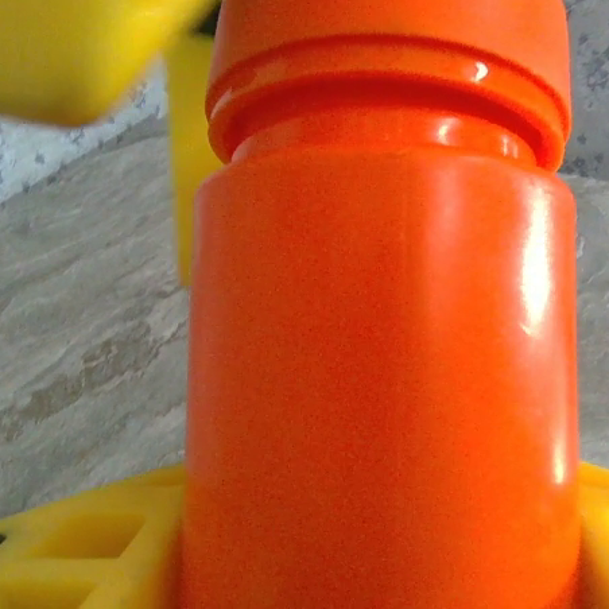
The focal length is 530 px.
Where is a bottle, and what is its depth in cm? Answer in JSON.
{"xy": [381, 367], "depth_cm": 5.0}
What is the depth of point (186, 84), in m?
0.12
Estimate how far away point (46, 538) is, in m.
0.06
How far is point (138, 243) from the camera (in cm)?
46.9
